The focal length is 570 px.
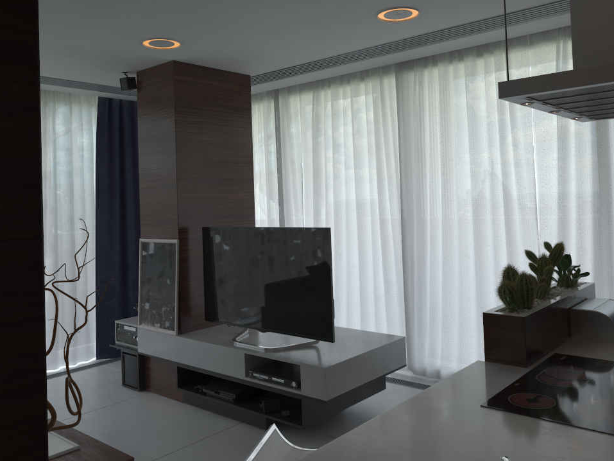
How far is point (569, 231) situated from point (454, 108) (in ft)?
4.02

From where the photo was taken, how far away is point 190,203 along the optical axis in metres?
4.32

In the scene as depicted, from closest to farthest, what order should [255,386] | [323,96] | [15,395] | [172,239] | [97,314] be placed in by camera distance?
[15,395] → [255,386] → [172,239] → [323,96] → [97,314]

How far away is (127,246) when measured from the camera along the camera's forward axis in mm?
5778

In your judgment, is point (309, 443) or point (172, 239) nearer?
point (309, 443)

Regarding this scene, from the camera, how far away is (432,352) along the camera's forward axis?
15.0 ft

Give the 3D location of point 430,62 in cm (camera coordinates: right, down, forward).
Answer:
(98, -133, 441)

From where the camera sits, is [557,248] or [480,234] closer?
[557,248]

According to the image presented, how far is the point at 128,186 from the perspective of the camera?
576 cm

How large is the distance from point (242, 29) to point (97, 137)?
2639 millimetres

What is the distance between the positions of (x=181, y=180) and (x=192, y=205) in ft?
0.72

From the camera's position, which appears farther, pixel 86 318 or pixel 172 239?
pixel 172 239

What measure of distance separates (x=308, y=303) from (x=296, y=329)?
0.68 ft

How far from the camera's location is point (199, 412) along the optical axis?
4.11 m

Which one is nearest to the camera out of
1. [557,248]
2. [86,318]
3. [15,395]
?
[15,395]

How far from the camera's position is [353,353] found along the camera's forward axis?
3587 mm

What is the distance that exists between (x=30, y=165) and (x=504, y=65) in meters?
4.22

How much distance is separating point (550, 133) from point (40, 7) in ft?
10.8

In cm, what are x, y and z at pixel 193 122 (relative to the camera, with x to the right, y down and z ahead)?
(-88, -83, 433)

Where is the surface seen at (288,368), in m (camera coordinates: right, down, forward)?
(-0.12, 0.89, 3.75)

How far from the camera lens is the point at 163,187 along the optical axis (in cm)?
434

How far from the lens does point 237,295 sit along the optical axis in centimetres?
407

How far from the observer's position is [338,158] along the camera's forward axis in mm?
5091
